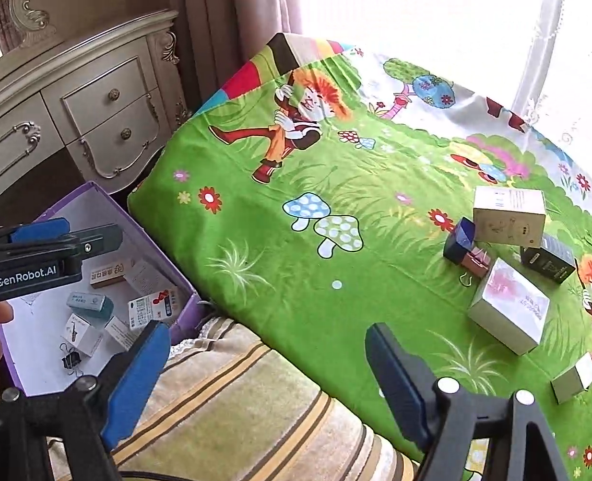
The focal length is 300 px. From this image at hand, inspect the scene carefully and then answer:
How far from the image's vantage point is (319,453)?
0.488ft

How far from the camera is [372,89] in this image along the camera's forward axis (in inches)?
21.08

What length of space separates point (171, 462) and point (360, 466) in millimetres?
118

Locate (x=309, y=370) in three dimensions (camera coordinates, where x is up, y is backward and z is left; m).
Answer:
(-0.110, -0.234, -0.013)

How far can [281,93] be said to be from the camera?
0.434m

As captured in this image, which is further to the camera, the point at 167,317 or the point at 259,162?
the point at 259,162

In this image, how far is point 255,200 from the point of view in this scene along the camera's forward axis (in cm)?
34.9

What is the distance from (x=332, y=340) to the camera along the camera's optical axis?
250 millimetres

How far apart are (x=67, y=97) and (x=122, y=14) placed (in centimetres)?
55.9

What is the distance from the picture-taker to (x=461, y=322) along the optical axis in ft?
0.853

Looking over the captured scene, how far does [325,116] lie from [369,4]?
0.385 m

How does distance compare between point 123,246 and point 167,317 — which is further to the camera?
point 123,246

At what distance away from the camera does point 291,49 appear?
0.432 metres

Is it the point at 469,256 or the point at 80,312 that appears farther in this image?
the point at 80,312

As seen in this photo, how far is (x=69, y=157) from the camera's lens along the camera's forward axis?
49.8 centimetres

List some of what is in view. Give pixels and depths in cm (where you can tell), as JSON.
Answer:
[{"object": "green cartoon cloth", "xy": [312, 257], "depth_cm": 30.3}, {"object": "beige carton", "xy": [509, 217], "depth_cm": 27.4}, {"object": "blue binder clip", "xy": [463, 240], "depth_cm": 28.9}, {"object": "striped cushion", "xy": [245, 425], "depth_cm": 15.4}, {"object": "small white carton", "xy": [574, 377]}, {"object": "white-pink carton", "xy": [509, 305], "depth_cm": 23.2}]

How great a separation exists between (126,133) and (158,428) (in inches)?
25.66

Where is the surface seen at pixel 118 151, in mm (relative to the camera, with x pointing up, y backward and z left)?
(217, -594, 423)
